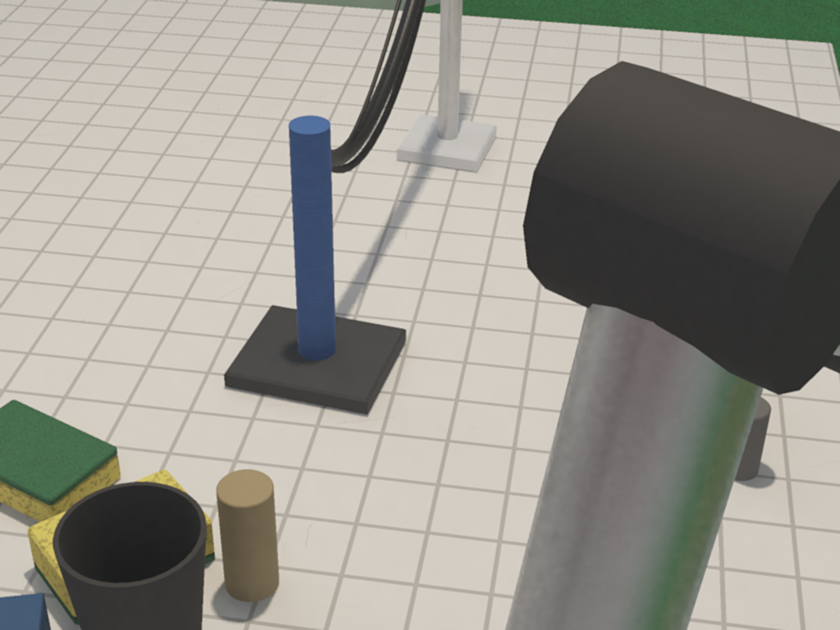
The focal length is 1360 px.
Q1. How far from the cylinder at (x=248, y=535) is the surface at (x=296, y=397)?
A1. 8.2 inches.

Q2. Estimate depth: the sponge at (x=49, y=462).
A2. 35.5 inches.

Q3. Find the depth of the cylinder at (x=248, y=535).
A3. 31.7 inches.

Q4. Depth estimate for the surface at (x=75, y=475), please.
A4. 35.1 inches.

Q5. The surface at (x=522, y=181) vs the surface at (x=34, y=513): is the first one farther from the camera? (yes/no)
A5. Yes.

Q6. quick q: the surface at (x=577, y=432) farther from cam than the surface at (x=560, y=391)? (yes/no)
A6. No.

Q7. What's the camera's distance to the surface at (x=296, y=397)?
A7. 39.4 inches.

